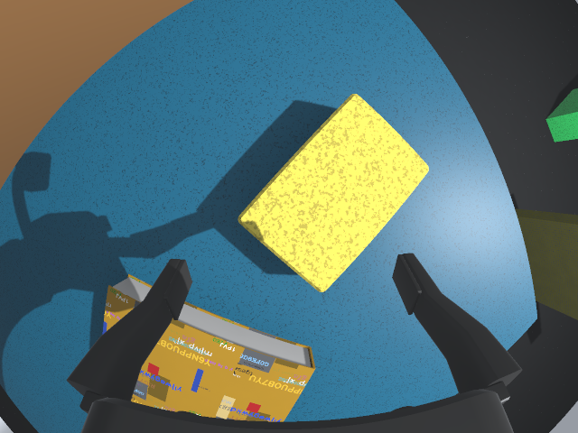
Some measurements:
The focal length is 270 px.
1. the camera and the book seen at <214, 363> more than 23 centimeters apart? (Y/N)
N
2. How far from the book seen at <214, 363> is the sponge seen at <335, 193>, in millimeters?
149 millimeters
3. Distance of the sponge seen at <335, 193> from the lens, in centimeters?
15.8 centimeters
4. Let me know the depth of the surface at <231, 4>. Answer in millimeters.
178 millimeters
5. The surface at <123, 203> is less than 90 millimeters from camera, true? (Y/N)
N
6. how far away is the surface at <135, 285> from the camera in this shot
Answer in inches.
7.4 inches
